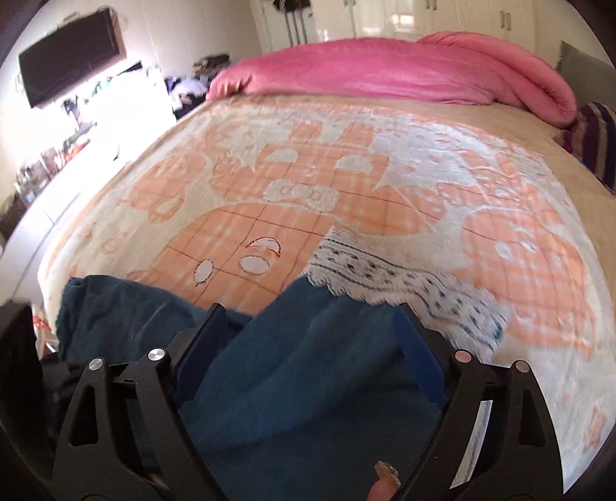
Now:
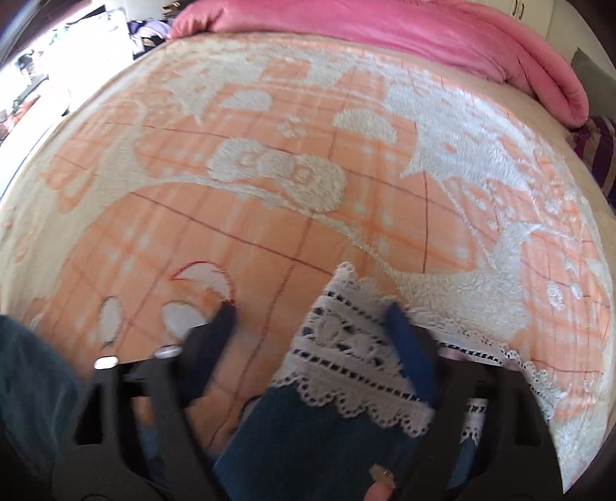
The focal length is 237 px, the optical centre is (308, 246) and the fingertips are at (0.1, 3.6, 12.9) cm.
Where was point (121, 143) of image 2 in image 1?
[200, 182]
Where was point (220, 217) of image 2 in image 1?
[272, 217]
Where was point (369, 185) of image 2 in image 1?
[352, 197]
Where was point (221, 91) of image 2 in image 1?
[264, 149]
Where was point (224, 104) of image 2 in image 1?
[268, 158]
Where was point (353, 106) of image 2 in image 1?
[348, 153]
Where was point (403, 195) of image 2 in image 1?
[371, 200]
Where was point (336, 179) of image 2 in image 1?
[334, 196]
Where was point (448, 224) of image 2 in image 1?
[401, 211]
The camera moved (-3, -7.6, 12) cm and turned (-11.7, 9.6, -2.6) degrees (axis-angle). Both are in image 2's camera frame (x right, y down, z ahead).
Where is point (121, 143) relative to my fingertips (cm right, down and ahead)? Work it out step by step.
Match in image 1: (200, 182)
Lens distortion: too large to triangulate
Depth by eye ≈ 18.6 cm
Right of the camera ≈ -21.0 cm
Down from the camera ≈ -11.6 cm
Offset = (right, down, depth) - fingertips = (-21.0, -11.6, 18.6) - (0.1, 3.6, 12.9) = (-21.1, -15.2, 5.7) cm
Between the fingers? no
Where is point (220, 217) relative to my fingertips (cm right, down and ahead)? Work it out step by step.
Match in image 1: (272, 217)
Lens distortion: small
With the camera's turn undone = (272, 217) rotated by (11.7, -9.6, 2.6) degrees = (230, 161)
Parallax in y = 161 - 217 = -56 px
Pixels from centre = 161 - 246 = -85 px
Depth = (focal length * move down - pixels from centre * move ahead) / parallax = (237 * (-7.6) - (-85) * 12) / (-56) = (-1801.2 - (-1020)) / (-56) = -781.2 / (-56) = 14.0 cm
Right of the camera ≈ -5.5 cm
Down from the camera ≈ -1.8 cm
Offset = (right, down, depth) - fingertips = (-5.5, -1.8, 14.0) - (0.1, 3.6, 12.9) = (-5.6, -5.4, 1.1) cm
Between the fingers? no
